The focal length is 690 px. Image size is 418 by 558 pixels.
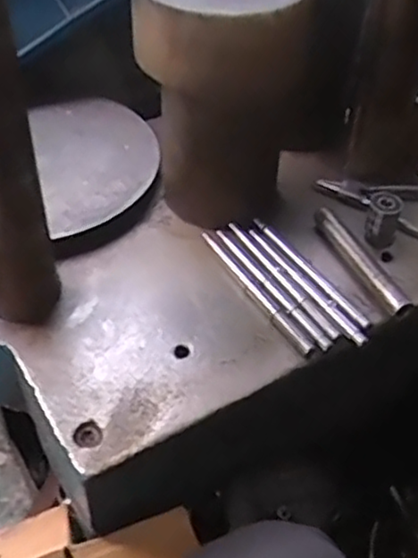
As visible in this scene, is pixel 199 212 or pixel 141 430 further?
pixel 199 212

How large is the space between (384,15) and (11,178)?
0.386 meters

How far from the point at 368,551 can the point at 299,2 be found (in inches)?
26.26

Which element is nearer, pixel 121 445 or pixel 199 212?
pixel 121 445

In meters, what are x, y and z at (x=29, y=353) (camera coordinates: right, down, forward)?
(-0.144, 0.060, 0.557)

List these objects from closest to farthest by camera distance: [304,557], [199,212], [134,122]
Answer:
[304,557]
[199,212]
[134,122]

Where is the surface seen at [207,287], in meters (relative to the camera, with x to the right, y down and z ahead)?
(-0.001, 0.008, 0.618)

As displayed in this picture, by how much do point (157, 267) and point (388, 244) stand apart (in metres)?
0.221

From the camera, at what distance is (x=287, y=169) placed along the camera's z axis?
29.10 inches

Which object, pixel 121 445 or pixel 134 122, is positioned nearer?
pixel 121 445

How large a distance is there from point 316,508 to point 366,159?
44.5cm

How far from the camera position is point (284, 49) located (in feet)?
1.873

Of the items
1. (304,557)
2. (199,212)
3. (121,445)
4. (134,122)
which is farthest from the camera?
(134,122)

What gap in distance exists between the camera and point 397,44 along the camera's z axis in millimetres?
663

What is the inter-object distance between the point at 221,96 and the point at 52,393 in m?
0.273

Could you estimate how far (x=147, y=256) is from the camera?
645mm

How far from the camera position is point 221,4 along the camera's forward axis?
53.2cm

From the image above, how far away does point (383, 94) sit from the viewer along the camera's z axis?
0.691 metres

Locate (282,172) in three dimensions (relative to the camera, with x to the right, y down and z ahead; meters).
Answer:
(0.079, -0.115, 0.741)

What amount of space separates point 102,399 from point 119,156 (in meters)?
0.288

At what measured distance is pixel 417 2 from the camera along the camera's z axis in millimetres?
624

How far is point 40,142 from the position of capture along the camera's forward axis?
2.363ft

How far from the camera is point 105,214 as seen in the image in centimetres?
65.3
